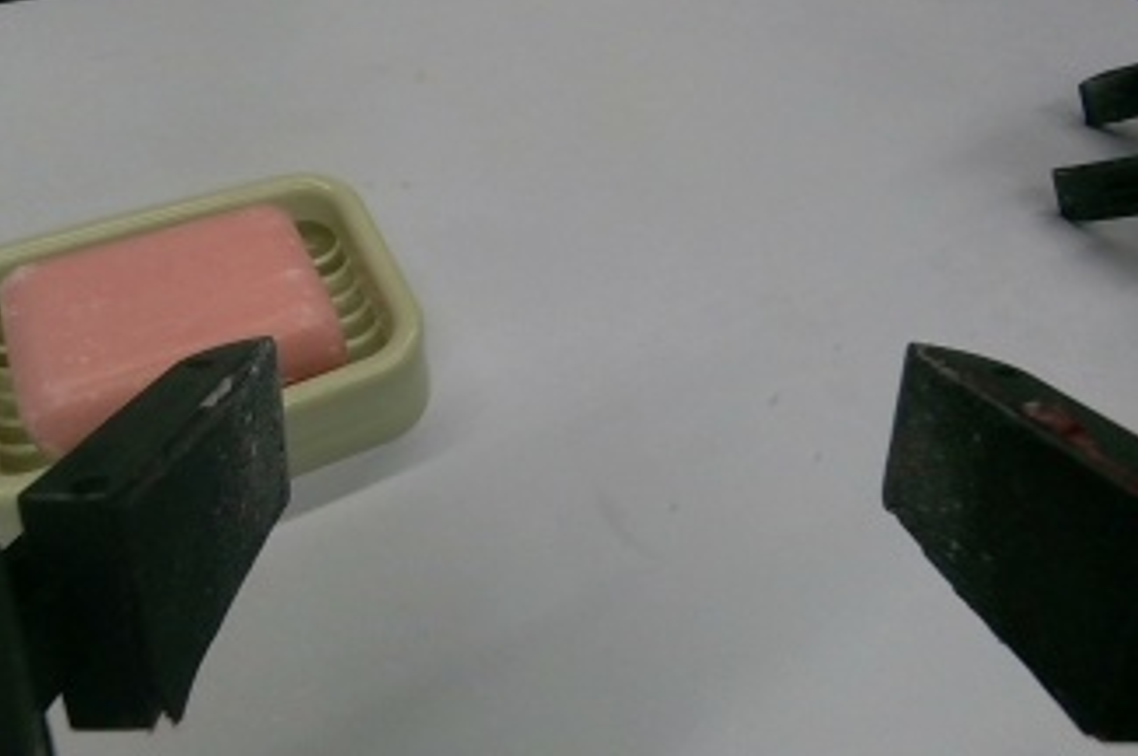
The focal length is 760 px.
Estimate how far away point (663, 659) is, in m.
0.193
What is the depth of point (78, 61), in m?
0.314
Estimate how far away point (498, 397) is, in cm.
23.6
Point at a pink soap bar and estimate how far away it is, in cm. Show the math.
Location: (120, 306)
Opposite edges: (11, 369), (315, 275)
Apparent size = √((315 - 11)² + (369 - 275)²) = 318 px
Real size ≈ 7.4 cm
Distance = focal length × real size / apparent size = 760 × 7.4 / 318 = 17.7 cm
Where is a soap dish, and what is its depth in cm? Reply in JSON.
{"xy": [355, 407], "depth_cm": 20.4}
